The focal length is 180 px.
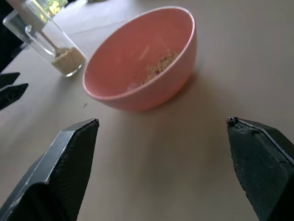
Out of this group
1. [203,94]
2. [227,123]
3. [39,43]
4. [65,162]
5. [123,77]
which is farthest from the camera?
[39,43]

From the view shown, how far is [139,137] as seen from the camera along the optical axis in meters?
0.190

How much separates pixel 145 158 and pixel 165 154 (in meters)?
0.021

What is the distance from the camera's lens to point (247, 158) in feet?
0.257

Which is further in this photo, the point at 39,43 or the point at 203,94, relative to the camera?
the point at 39,43

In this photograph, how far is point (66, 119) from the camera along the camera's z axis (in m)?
0.278

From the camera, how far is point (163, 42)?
0.709 ft

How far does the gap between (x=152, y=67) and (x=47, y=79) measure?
281mm

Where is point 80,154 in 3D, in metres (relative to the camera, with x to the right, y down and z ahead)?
(-0.026, 0.017, 0.073)

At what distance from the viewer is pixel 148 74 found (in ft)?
0.732

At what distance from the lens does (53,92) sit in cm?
35.2

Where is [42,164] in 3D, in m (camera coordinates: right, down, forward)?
(-0.034, 0.017, 0.060)

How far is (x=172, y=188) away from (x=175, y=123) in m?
0.060

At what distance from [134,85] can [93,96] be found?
6.6 centimetres

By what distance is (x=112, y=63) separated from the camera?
22.9cm

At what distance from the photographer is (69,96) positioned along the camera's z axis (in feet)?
1.031

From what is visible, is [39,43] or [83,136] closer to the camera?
[83,136]
